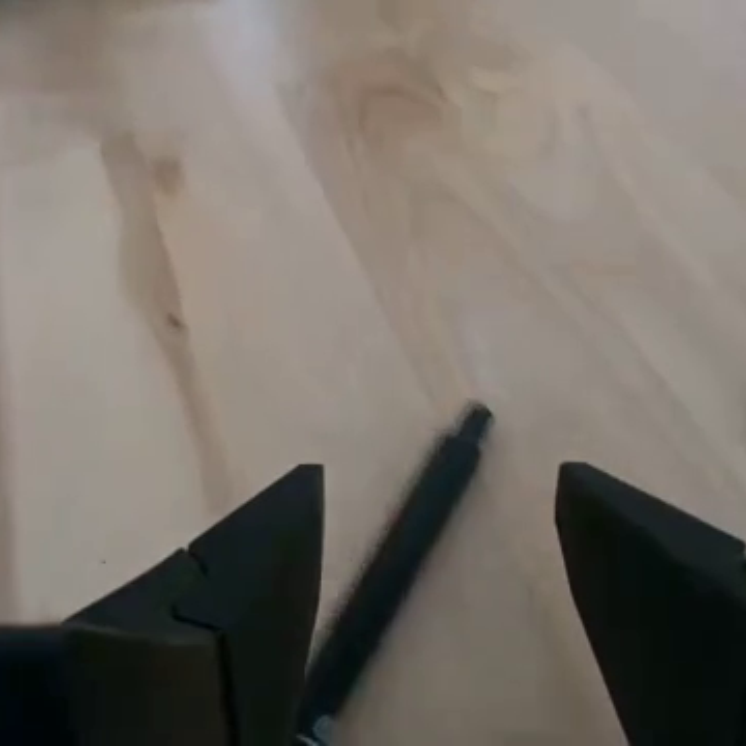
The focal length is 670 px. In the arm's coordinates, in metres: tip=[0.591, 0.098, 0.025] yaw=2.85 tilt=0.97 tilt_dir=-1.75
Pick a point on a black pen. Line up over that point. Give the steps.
Black pen: pixel (392, 548)
Spot straight below the gripper: (448, 541)
Offset right in the image ≈ -0.011 m
Offset up in the image ≈ -0.001 m
Image right, in the arm's axes = (cos(yaw), sin(yaw)) = (cos(2.85), sin(2.85)) = (-0.958, 0.287)
Image up, in the arm's axes = (-sin(yaw), cos(yaw)) = (-0.287, -0.958)
Move = offset right · image right + offset up · image up = -0.011 · (-0.958, 0.287) + (-0.001) · (-0.287, -0.958) = (0.011, -0.002) m
Target = tip + move = (0.591, 0.098) + (0.011, -0.002) = (0.602, 0.096) m
Distance to move = √(0.011² + (-0.002)²) = 0.011 m
Lined up before the move (within 0.02 m)? 0.011 < 0.02, so yes
